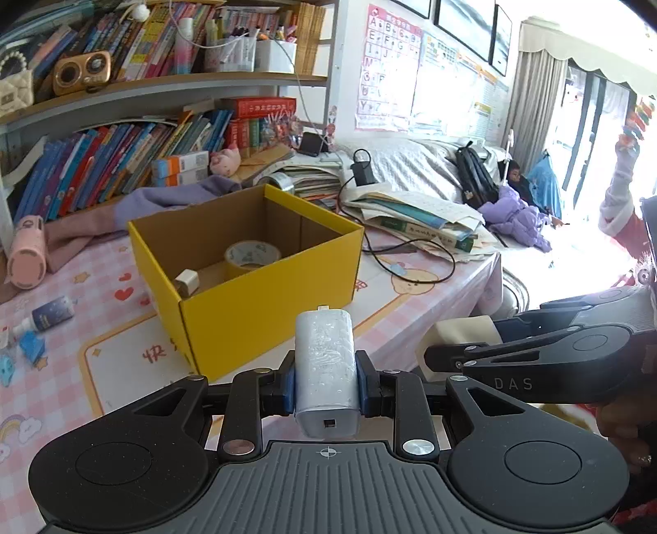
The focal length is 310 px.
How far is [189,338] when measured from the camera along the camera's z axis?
10.12 inches

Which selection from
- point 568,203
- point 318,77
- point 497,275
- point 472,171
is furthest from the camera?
point 568,203

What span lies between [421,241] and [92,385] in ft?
2.044

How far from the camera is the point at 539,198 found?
2.239m

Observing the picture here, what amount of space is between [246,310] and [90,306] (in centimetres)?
29.8

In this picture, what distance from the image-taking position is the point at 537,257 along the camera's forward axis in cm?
151.8

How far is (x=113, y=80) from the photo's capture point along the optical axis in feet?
1.492

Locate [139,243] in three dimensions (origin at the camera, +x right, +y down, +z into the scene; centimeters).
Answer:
(-22.9, -4.8, 31.5)

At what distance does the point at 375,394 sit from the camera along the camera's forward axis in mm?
96

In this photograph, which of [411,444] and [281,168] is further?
[281,168]

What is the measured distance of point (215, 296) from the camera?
10.08 inches

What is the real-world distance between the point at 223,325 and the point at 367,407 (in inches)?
8.51

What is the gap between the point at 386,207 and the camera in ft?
2.141

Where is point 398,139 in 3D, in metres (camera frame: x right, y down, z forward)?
(0.360, -0.765, 1.476)

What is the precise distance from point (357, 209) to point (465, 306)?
0.334 metres

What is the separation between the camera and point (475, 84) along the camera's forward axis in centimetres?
194.5

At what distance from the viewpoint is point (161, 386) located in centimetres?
28.9

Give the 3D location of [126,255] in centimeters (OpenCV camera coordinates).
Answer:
(-38.7, -5.4, 49.0)

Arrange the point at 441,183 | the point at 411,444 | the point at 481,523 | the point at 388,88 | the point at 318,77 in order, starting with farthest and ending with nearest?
the point at 441,183
the point at 388,88
the point at 318,77
the point at 411,444
the point at 481,523

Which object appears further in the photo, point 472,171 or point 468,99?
point 468,99

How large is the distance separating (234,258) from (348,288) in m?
0.190

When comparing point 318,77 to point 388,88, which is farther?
point 388,88

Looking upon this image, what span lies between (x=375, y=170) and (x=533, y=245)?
1139 mm
